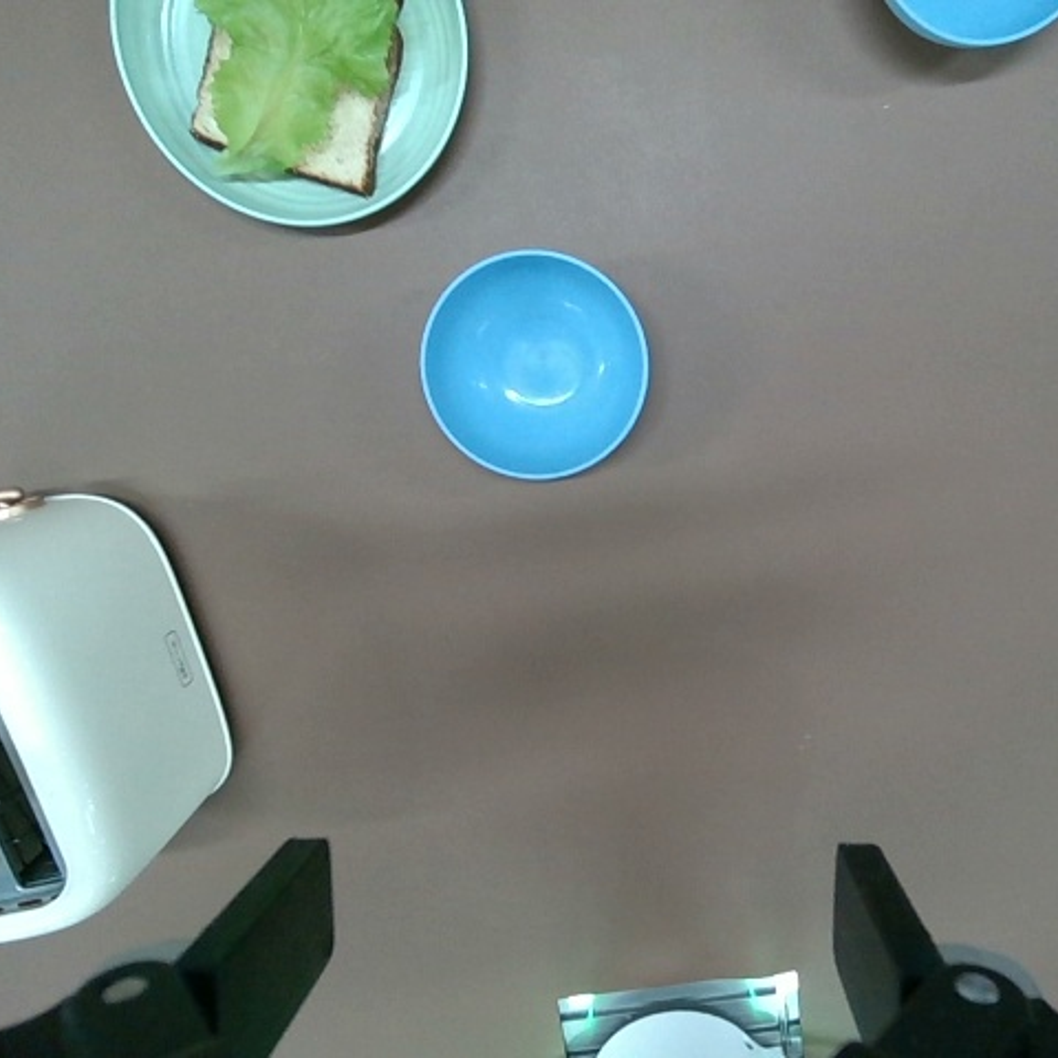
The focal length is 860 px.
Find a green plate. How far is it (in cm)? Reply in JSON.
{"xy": [157, 34], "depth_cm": 49.1}
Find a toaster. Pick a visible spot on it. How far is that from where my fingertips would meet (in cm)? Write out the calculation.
Where the fingertips would meet: pixel (588, 861), depth ≈ 16.4 cm
Toaster: pixel (78, 728), depth ≈ 46.2 cm
Ahead = object depth − fingertip depth = 46.2 − 16.4 = 29.8 cm
Right of the fingertips ≈ -29.7 cm
Down from the fingertips ≈ 4.1 cm
Straight-line distance = √(ahead² + right² + down²) = √(29.8² + (-29.7)² + 4.1²) = 42.3 cm
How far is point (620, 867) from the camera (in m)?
0.661
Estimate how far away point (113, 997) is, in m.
0.101
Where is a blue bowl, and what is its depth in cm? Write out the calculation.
Location: (534, 353)
Edge pixels: (534, 250), (534, 479)
Apparent size = 479 − 250 = 229 px
True size ≈ 13.8 cm
Depth = focal length × true size ÷ apparent size = 860 × 13.8 ÷ 229 = 51.8 cm
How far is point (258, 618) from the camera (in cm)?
60.0
